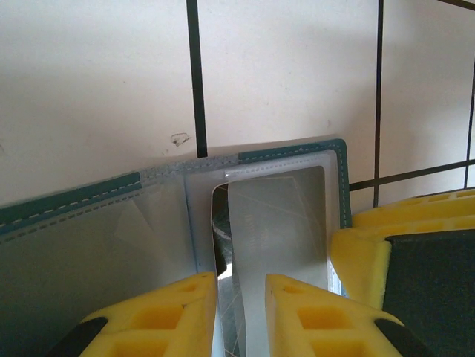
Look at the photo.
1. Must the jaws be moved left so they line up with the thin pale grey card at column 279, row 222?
no
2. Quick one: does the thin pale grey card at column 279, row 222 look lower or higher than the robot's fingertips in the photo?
higher
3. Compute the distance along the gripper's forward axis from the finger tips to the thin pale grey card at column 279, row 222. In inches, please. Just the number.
1.4
